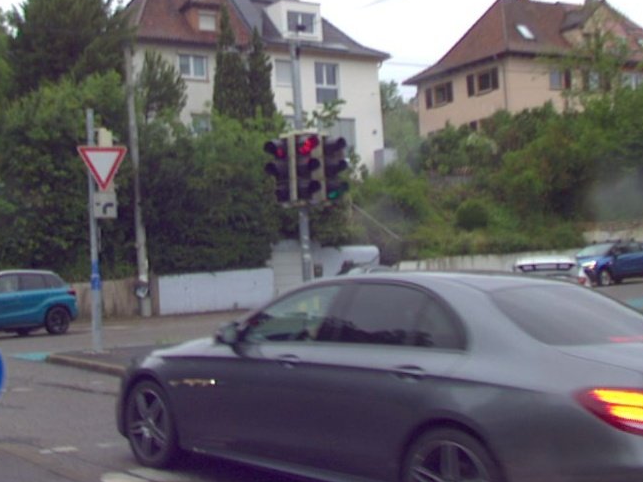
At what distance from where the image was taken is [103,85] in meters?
36.3

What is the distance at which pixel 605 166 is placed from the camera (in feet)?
171

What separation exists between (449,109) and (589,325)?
60.4m

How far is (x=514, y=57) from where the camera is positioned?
60.7m

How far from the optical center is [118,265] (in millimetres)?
34527

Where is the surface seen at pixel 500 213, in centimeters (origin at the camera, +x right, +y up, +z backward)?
(823, 124, -4818)

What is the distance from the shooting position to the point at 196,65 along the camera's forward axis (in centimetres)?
4896

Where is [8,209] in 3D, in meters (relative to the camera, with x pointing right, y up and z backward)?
(-10.25, 1.02, -31.77)

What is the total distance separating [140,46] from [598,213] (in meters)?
23.7

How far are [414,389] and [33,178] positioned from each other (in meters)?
29.2

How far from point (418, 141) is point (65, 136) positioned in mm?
37300

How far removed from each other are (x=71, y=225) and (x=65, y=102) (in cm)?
406

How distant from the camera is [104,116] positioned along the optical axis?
36.5m

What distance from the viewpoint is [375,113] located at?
5511 cm

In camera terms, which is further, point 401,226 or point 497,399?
point 401,226

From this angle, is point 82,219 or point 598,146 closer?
point 82,219

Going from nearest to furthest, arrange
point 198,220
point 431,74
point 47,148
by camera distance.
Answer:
point 47,148, point 198,220, point 431,74

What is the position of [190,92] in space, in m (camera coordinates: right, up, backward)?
(-6.44, 7.03, -48.31)

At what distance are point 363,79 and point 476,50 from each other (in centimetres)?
1305

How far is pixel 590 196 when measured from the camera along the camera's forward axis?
5032 cm

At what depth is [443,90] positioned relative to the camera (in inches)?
2582

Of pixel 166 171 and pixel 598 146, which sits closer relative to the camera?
pixel 166 171

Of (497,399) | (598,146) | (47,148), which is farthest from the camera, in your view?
(598,146)
